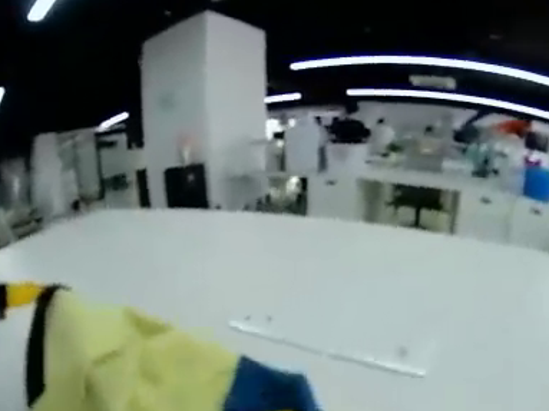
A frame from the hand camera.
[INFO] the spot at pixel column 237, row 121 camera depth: 3.05 m.
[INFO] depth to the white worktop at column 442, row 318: 0.39 m.
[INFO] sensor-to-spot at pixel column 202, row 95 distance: 2.69 m.
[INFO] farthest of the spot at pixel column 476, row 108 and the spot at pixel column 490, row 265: The spot at pixel column 476, row 108.
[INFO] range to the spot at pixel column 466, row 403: 0.23 m.
